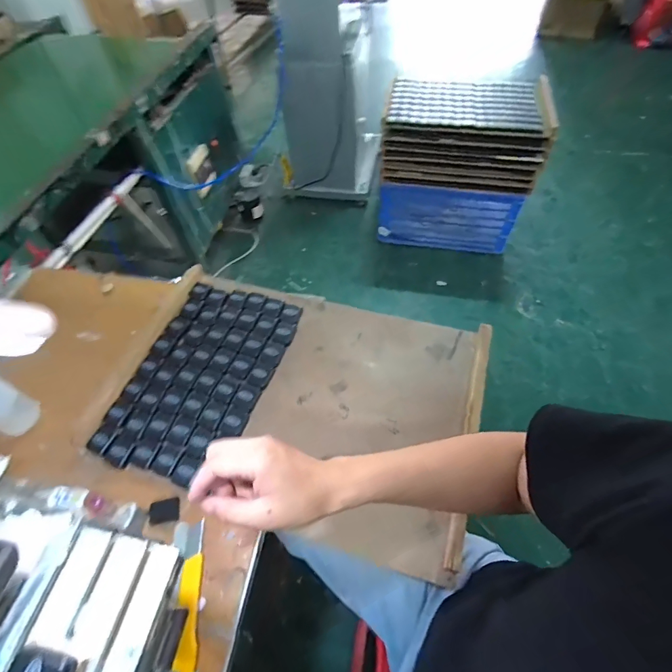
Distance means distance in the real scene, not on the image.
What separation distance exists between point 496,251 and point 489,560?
1.544 meters

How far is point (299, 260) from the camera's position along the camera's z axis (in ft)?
5.896

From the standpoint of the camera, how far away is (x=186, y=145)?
1401 mm

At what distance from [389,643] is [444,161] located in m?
1.481

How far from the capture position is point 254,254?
1.823 meters

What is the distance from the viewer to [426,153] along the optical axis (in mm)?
1469

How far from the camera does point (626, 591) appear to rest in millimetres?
201

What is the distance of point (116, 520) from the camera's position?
20.55 inches

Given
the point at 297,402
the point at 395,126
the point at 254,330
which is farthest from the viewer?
the point at 395,126

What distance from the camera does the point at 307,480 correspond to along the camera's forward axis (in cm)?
38.1

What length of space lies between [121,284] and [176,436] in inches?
16.24

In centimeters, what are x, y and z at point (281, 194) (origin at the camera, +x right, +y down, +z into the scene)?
(-27.9, -72.2, 198.8)

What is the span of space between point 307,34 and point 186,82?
0.484 metres

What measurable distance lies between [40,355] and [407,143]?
1314mm

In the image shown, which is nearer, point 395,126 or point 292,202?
point 395,126

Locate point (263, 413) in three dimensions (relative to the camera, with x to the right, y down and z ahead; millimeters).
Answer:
(-116, 124, 623)

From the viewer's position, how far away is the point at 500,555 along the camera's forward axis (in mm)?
574

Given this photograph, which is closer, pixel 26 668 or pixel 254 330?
pixel 26 668

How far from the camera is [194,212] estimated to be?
1.518 meters

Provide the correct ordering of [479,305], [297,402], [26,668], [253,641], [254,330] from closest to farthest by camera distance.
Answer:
1. [26,668]
2. [297,402]
3. [254,330]
4. [253,641]
5. [479,305]

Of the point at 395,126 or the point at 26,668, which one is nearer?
the point at 26,668

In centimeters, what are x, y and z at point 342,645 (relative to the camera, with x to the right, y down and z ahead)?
(1.7, 80.3, 100.8)

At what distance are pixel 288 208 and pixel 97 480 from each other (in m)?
1.735
